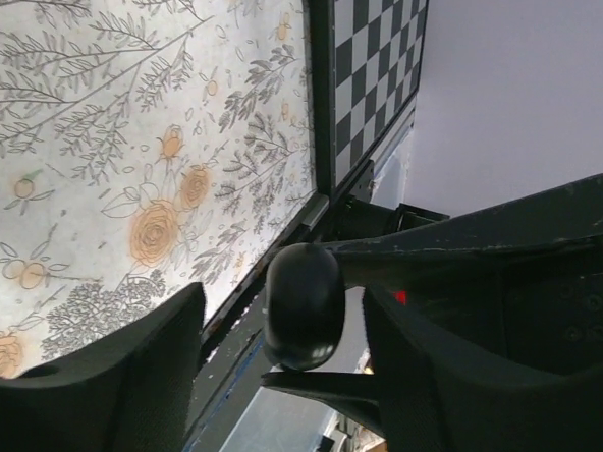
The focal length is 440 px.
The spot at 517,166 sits seventy-three centimetres from the camera.
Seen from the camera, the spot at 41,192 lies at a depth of nineteen centimetres.
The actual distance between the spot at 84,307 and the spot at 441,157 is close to sixty-eight centimetres.
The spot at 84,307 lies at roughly twenty-three centimetres from the camera.
